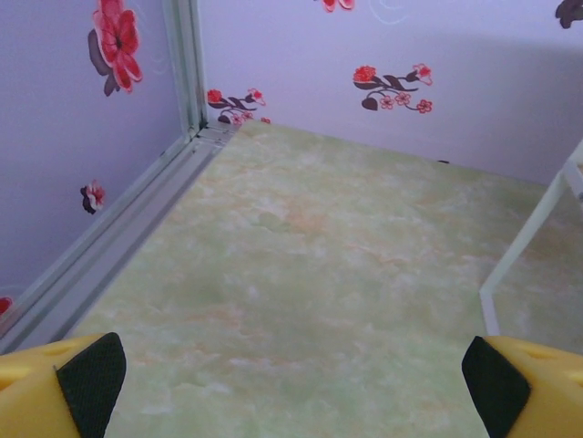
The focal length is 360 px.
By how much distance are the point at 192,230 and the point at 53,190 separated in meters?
0.15

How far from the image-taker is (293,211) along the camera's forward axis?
437mm

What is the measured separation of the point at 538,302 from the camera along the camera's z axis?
36.5 cm

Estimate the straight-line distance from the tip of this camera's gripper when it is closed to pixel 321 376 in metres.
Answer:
0.23

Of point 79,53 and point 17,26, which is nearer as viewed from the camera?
point 17,26

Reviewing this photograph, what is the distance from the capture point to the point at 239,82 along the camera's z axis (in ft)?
1.82

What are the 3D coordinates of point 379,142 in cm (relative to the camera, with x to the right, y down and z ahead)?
(13.5, -11.6, 54.8)

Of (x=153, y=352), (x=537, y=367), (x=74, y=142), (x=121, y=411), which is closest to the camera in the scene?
(x=537, y=367)

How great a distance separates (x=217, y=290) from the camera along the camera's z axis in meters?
0.35

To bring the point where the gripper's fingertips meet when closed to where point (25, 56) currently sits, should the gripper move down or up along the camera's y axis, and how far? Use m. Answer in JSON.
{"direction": "up", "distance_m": 0.175}

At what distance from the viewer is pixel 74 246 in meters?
0.42

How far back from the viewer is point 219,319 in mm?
326

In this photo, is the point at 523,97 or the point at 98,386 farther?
the point at 523,97

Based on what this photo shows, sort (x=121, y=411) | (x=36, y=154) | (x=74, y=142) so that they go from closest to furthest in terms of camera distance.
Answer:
(x=121, y=411) → (x=36, y=154) → (x=74, y=142)

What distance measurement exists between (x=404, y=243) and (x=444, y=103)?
0.21 metres

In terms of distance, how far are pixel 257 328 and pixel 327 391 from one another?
8.1cm

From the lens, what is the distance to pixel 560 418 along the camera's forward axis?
6.3 centimetres

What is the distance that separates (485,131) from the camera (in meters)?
0.49

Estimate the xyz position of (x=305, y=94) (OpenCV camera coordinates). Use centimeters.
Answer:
(2.1, -18.5, 53.3)

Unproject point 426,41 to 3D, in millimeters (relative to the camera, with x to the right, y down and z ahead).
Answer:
(168, -220, 442)

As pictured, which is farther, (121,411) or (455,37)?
(455,37)

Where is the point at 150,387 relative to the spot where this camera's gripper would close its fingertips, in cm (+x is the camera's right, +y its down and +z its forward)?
(-11.2, 10.3, 18.6)

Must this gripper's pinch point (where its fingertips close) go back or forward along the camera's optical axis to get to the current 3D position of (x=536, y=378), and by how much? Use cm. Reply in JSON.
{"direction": "back", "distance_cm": 2.7}

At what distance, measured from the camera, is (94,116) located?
0.41 meters

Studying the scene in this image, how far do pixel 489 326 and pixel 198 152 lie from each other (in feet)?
1.43

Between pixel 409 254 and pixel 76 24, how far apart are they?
0.42 metres

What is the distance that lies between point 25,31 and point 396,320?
425mm
